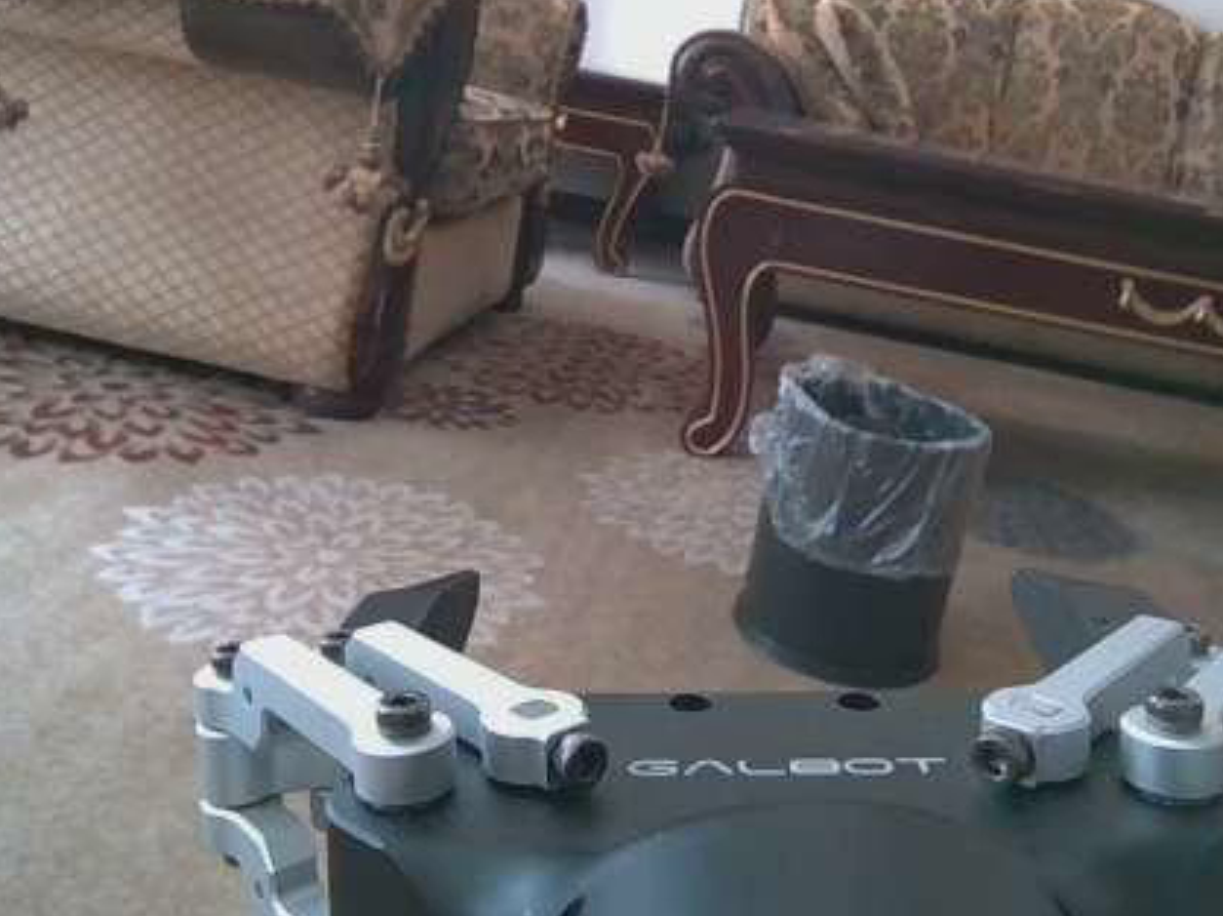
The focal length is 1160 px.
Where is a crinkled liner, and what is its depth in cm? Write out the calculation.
Location: (870, 460)
Edges: (751, 434), (970, 508)
Span in pixels = sqrt((970 - 751)^2 + (508 - 434)^2) = 231 px
Real span: about 23.9 cm
Depth = focal length * real span / span in pixels = 1160 * 23.9 / 231 = 120.0 cm
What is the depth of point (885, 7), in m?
3.306
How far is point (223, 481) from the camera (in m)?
1.355
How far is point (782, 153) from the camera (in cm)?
164.9
